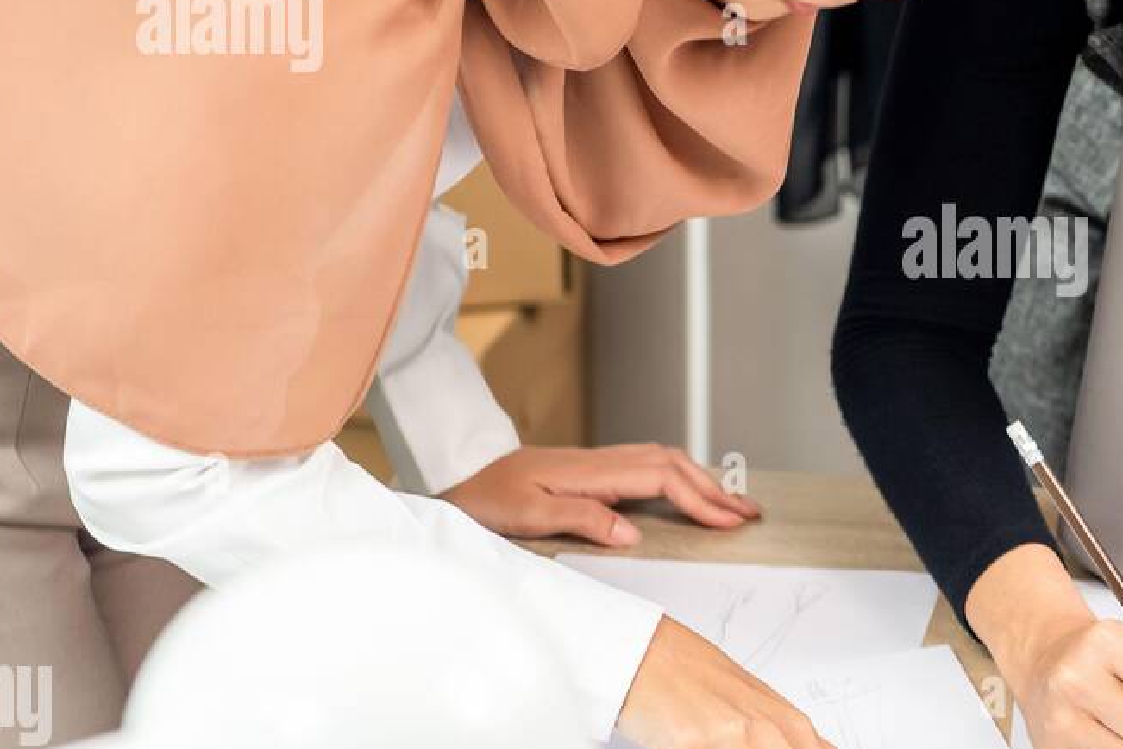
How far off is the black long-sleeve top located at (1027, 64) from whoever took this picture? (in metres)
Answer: 1.677
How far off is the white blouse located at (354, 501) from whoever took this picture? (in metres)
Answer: 1.393
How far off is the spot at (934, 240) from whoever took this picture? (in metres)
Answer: 1.684
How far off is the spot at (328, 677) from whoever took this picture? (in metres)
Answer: 0.782
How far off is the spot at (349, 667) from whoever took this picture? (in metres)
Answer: 0.782
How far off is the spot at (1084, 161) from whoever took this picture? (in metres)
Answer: 1.814
